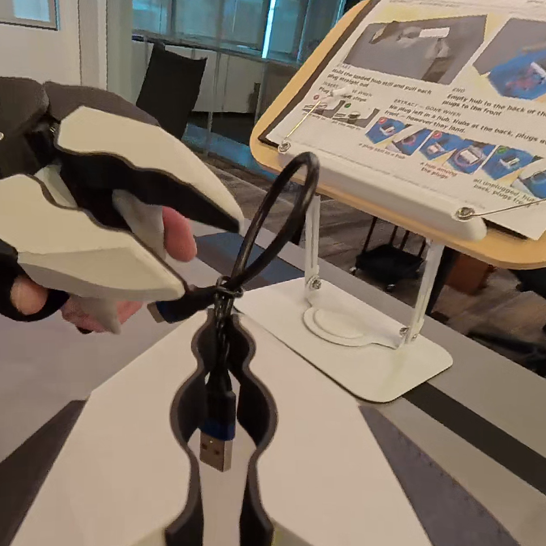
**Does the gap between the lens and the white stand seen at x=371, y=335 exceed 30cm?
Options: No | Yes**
Yes

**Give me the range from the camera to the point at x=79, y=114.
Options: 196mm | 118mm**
196mm

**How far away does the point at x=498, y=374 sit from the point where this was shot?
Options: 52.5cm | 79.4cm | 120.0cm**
52.5cm

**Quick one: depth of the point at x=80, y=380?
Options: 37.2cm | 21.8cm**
37.2cm

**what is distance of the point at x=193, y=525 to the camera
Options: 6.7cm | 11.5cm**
6.7cm

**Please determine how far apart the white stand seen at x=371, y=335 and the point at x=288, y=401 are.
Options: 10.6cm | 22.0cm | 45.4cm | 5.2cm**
45.4cm

